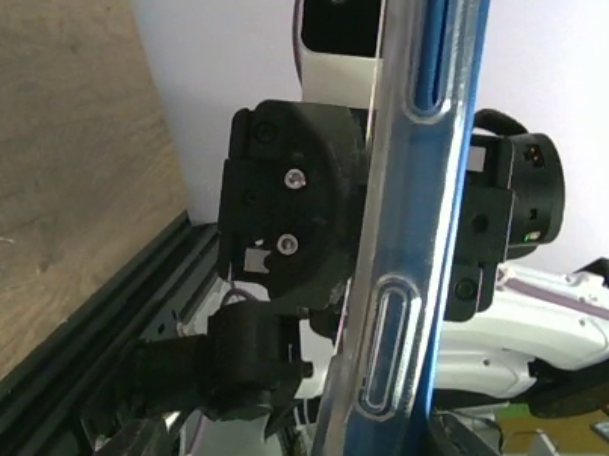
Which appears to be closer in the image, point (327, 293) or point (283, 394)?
point (327, 293)

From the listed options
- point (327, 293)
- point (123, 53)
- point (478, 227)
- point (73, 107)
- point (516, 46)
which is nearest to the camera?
point (327, 293)

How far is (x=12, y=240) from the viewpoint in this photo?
15.51 inches

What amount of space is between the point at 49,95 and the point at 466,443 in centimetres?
47.0

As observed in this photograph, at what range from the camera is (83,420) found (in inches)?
16.23

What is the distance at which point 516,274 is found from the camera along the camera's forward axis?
403 millimetres

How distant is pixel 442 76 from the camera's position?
0.073m

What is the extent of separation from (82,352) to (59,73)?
232 millimetres

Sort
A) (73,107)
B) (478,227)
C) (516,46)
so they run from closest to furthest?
1. (478,227)
2. (73,107)
3. (516,46)

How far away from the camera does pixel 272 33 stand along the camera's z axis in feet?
2.313

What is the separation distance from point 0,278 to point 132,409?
160 mm

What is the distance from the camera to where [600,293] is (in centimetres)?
43.6

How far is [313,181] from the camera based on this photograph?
19.4cm

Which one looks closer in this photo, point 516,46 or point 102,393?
point 102,393

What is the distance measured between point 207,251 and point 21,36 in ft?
1.157

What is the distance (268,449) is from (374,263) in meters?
0.800

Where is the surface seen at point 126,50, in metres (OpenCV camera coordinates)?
(-0.190, -0.189, 0.625)

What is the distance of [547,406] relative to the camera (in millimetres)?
480

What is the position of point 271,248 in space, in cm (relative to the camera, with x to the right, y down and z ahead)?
(-1.2, 0.7, 21.1)

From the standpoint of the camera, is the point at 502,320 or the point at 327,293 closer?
the point at 327,293

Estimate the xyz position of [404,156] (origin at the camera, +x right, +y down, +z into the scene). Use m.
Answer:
(0.013, -0.009, 0.075)

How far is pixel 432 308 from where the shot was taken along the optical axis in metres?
0.079
